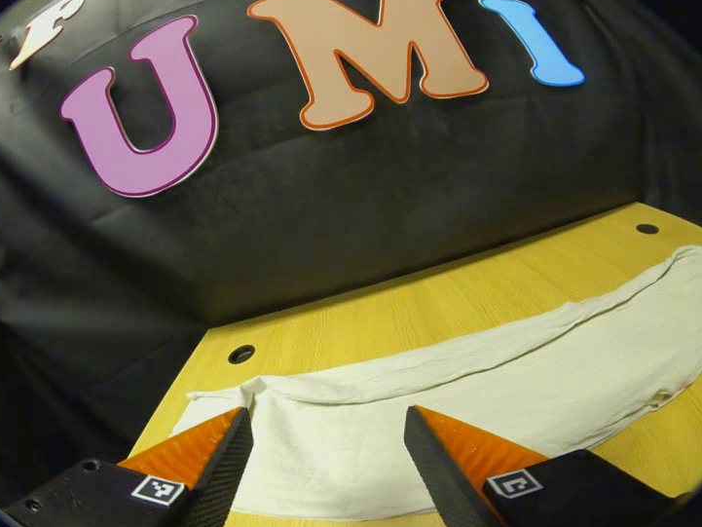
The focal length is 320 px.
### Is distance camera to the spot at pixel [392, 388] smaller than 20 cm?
No.

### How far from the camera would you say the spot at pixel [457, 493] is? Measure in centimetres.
6.8 cm.

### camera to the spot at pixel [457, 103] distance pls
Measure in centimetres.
41.4 cm.

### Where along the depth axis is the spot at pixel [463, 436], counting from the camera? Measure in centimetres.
10.2 cm.

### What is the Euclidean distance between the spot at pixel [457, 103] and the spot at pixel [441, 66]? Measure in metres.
0.074 m.

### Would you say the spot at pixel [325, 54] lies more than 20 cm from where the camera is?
Yes.

